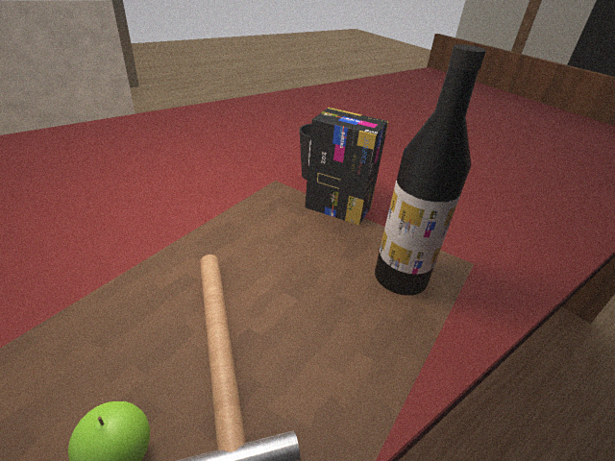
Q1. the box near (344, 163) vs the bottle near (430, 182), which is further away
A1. box

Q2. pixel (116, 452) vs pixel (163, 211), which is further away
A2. pixel (163, 211)

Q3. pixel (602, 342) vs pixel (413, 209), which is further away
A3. pixel (602, 342)

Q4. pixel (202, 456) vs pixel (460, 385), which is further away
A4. pixel (460, 385)

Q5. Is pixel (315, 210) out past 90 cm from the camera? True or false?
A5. false

